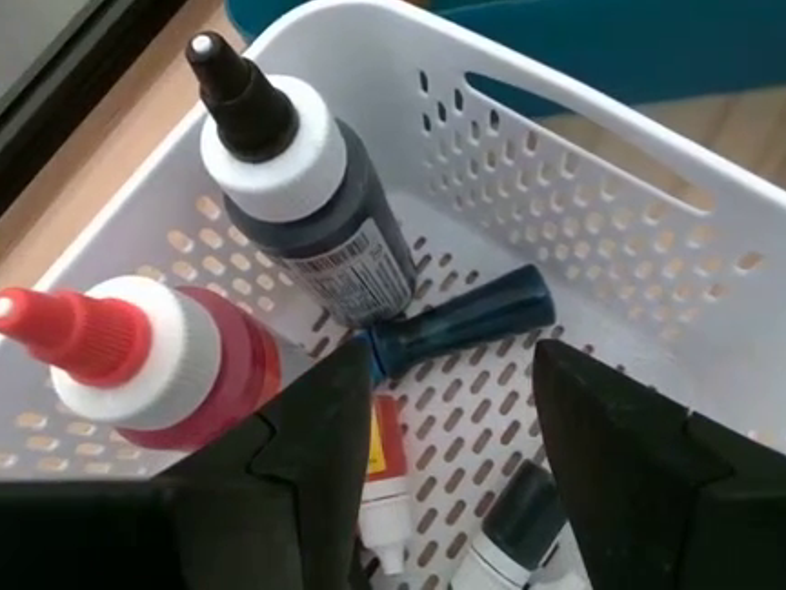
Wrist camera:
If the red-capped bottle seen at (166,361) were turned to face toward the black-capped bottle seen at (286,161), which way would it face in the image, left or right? right
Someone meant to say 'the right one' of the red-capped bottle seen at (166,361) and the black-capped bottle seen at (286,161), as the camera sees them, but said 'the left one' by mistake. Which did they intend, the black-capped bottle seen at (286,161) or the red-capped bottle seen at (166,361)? the black-capped bottle
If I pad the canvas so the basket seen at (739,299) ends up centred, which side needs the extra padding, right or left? right
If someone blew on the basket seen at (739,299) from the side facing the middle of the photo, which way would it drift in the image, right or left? right
